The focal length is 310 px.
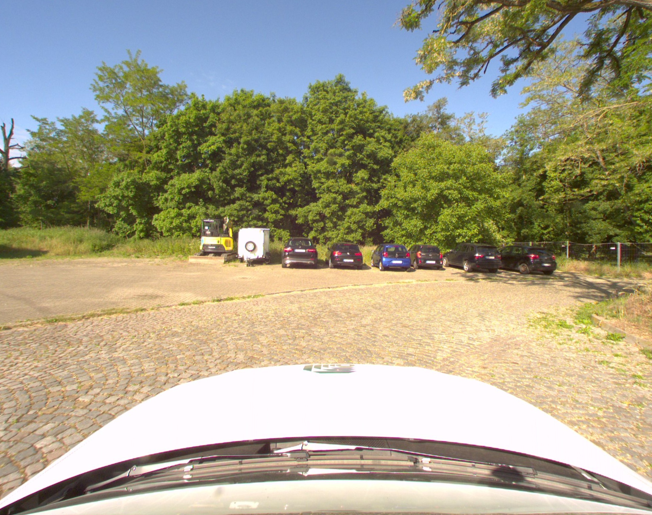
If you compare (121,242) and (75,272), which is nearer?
(75,272)

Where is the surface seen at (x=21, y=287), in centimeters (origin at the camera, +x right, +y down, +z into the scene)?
(-832, 81, 859)

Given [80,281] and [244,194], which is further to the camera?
[244,194]

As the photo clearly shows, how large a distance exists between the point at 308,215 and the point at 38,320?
26.5 meters

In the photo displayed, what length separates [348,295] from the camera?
894 centimetres

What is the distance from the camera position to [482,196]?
24716 millimetres

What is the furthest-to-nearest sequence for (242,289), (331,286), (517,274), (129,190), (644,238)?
(129,190), (644,238), (517,274), (331,286), (242,289)

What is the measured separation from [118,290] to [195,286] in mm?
2023

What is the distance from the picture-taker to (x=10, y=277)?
1011 centimetres

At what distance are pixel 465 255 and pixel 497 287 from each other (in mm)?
7008

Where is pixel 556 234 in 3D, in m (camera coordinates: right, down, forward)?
(27.78, -2.79, 37.92)

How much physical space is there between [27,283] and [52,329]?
602 cm

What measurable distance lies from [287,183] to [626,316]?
25790 mm

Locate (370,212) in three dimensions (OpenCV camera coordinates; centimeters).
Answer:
(435, -441, 3061)

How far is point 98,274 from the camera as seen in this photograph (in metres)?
11.8

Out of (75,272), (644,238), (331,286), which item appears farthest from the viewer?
(644,238)

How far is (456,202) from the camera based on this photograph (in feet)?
94.9

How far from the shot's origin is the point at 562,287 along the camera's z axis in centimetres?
1233

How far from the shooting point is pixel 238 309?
6878 mm

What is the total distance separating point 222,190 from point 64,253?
40.0 ft

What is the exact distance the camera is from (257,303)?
7.42 metres

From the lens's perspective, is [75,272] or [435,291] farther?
[75,272]

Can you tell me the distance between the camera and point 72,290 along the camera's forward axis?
28.3 feet
